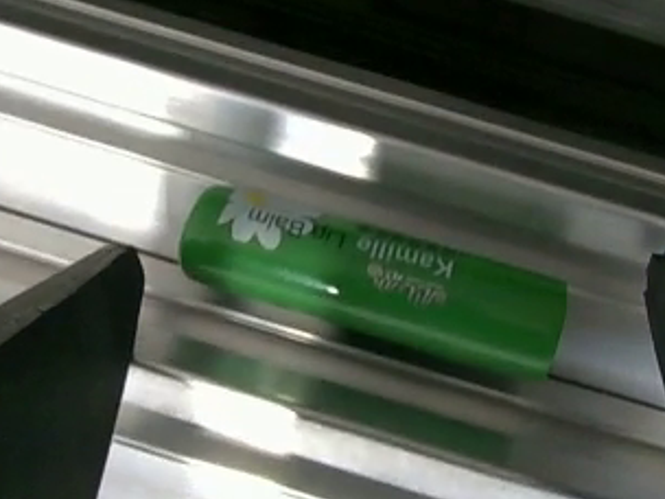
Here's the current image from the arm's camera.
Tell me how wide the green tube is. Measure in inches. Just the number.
0.7

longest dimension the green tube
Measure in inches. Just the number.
2.7

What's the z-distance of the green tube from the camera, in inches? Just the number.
5.8

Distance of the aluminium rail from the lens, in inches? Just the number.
6.3

